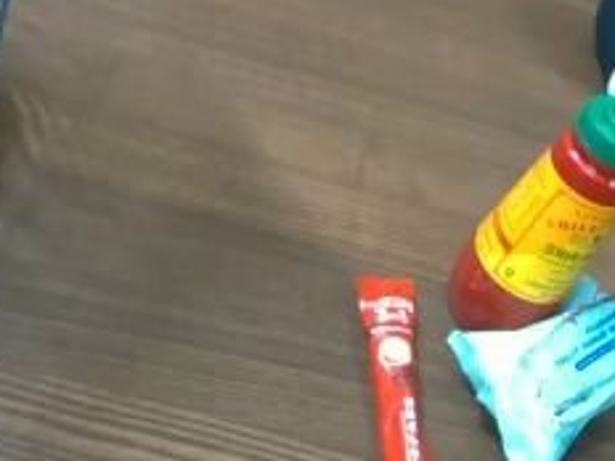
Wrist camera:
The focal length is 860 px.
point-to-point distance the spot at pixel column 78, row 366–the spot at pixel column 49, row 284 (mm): 47
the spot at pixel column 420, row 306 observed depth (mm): 486
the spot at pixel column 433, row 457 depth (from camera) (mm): 427
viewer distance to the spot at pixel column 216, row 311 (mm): 446
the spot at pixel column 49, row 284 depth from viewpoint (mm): 430
